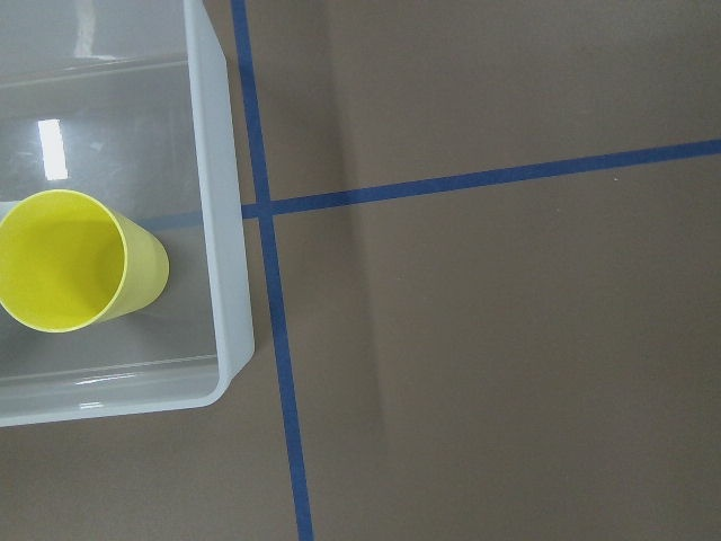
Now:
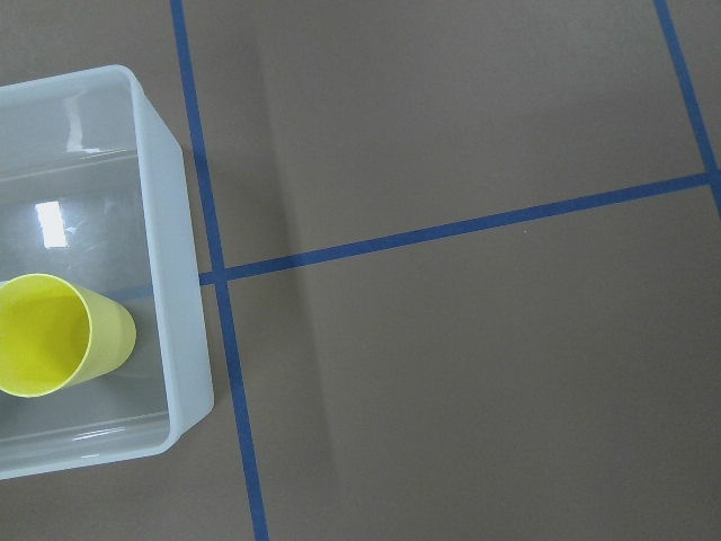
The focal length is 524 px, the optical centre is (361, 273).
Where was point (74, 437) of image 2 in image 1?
[97, 380]
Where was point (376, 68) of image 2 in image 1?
out of view
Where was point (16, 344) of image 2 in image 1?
[35, 271]
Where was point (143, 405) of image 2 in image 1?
[178, 348]
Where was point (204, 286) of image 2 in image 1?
[247, 220]
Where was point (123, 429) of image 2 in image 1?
[154, 373]
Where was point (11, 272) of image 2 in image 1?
[27, 191]
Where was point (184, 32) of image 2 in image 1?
out of view
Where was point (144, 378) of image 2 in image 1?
[176, 318]
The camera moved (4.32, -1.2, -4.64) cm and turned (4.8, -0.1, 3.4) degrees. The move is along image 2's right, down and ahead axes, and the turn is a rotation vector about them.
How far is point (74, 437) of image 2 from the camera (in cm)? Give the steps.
Same point in image 1: (97, 380)
Lens distortion: small
Corrected for the turn = (97, 380) rotated by (-4.8, 0.1, -3.4) degrees = (101, 442)
Disparity in x = 101 − 74 = 27 px
Pixels from centre = 101 − 361 = -260 px
Depth = (focal length × move right − pixels from centre × move ahead) ÷ disparity = (524 × 4.32 − (-260) × (-4.64)) ÷ 27 = (2263.68 − 1206.4) ÷ 27 = 1057.28 ÷ 27 = 39.2 cm
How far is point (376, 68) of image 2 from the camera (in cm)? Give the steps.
Same point in image 1: out of view, so can't triangulate
Depth by eye ≈ 42.6 cm
